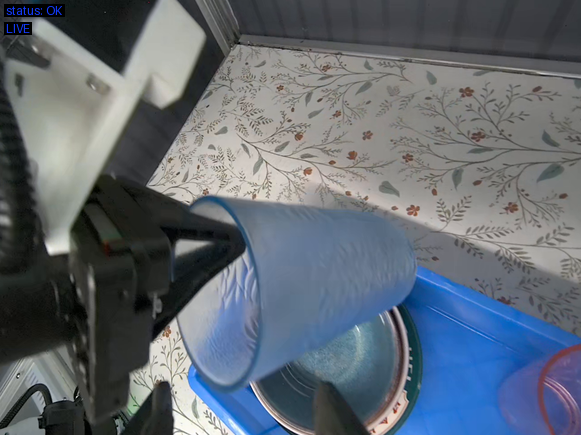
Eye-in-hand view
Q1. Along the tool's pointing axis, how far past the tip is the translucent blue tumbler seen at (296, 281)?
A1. 4.9 cm along the approach axis.

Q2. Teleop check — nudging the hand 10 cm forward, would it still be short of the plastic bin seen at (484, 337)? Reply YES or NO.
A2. YES

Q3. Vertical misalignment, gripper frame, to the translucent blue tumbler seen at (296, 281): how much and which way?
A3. Estimate: 0.6 cm up.

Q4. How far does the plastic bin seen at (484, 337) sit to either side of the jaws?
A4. For the plastic bin seen at (484, 337): 27.0 cm right.

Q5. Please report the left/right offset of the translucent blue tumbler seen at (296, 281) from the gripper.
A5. Approximately 2.4 cm right.

